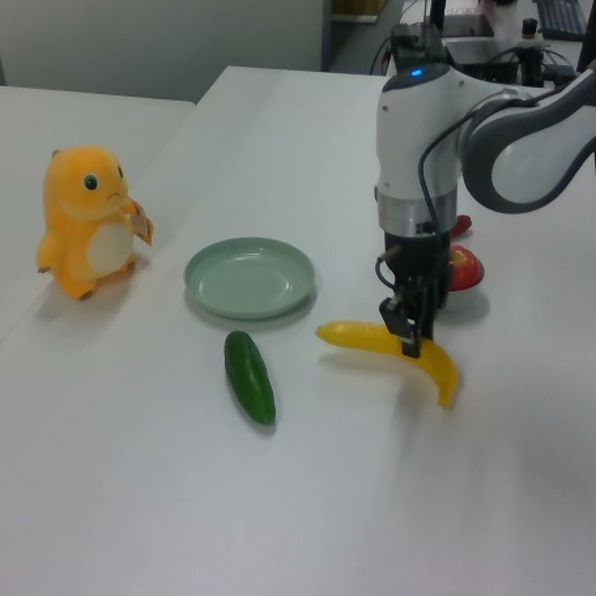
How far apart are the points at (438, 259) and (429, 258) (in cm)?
1.3
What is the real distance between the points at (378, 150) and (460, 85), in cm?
10.8
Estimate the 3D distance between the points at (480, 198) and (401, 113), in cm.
12.2
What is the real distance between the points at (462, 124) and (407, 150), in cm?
6.5
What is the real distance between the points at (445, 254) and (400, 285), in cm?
6.2
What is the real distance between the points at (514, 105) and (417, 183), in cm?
12.5
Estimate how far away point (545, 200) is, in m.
0.783
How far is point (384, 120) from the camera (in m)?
0.860
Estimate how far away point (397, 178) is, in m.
0.881
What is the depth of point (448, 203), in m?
0.889
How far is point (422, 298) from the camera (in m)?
0.957
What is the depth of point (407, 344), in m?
0.997
